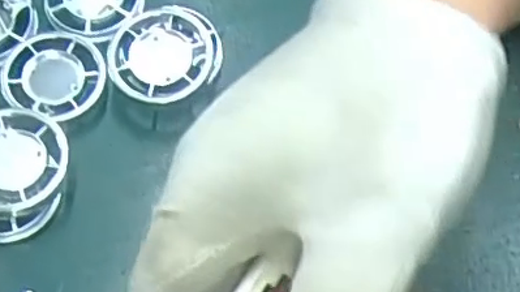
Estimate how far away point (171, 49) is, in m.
0.273
